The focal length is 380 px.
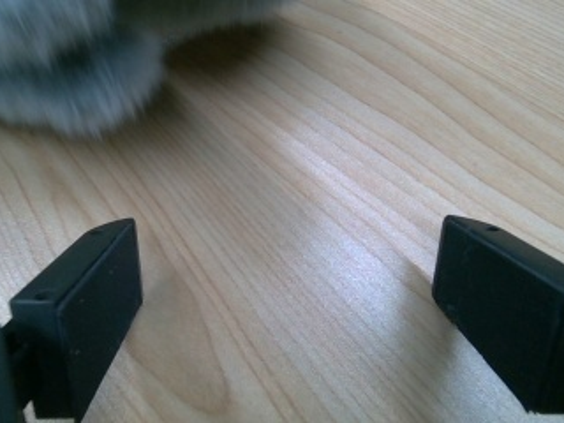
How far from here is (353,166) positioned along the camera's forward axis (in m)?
0.125

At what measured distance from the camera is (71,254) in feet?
0.222

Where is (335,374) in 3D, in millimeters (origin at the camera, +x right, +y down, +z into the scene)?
(13, 40, 95)

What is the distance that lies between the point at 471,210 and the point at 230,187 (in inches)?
2.89

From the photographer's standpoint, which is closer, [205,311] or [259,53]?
[205,311]

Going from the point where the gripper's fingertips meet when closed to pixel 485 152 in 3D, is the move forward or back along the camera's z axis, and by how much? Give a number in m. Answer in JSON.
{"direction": "forward", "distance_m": 0.018}

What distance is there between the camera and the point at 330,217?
11.5 centimetres

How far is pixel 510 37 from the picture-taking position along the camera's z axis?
160 millimetres

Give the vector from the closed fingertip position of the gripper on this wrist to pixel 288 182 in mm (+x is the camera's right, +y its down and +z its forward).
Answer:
(2, -16, 8)

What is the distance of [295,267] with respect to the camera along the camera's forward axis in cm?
10.7

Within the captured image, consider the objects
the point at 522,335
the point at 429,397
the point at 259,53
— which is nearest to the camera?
the point at 522,335

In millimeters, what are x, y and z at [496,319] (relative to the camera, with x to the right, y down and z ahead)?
(40, 20, 75)

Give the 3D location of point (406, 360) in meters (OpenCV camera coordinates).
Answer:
(0.031, 0.037, 0.097)

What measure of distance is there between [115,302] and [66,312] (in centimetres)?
1.8

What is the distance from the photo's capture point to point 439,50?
0.154 meters

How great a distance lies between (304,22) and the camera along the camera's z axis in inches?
6.24

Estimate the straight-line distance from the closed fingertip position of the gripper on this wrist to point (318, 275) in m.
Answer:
0.016

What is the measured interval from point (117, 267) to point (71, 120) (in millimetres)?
64

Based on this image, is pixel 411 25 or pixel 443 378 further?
pixel 411 25

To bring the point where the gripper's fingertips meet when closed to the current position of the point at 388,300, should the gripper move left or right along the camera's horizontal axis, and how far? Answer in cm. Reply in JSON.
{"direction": "right", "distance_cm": 2.8}

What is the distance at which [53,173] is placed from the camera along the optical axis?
0.116 metres

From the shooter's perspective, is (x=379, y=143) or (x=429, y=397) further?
(x=379, y=143)

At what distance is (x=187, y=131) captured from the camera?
12.7 cm

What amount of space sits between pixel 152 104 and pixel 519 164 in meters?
0.124

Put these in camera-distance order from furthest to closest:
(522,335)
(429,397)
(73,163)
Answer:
(73,163) → (429,397) → (522,335)

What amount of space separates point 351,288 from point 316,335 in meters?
0.016

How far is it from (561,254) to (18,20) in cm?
15.8
